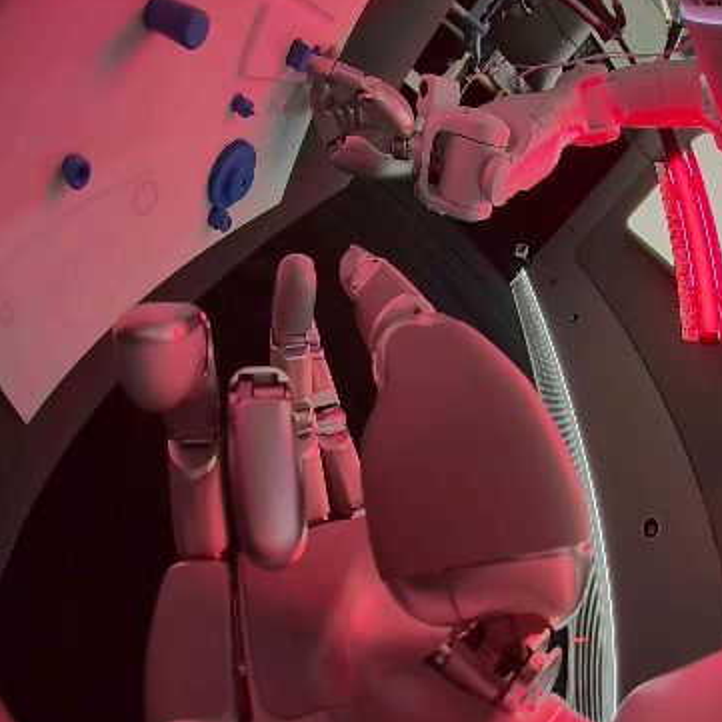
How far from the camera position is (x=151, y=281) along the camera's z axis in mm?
211

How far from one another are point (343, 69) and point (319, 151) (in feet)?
0.727

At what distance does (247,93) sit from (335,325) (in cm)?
63.4

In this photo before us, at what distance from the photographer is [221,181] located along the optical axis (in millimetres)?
217

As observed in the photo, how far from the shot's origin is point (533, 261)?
96.55 inches

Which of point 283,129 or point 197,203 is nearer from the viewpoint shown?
point 197,203

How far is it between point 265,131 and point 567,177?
309.8 centimetres

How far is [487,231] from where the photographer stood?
245.4cm

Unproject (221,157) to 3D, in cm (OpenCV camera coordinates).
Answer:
(-13.2, -15.1, 20.7)

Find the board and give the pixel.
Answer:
(83, 263)

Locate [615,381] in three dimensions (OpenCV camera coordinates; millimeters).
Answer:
(1556, 102, 1209)

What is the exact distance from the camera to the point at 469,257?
6.850 feet

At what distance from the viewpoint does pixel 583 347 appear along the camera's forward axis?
5.036ft

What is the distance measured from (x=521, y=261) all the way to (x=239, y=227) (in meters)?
2.971

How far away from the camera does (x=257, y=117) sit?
0.218m

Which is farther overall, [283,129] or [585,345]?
[585,345]

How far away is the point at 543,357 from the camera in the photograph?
6.063 ft

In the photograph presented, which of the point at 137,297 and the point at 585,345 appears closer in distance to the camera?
the point at 137,297
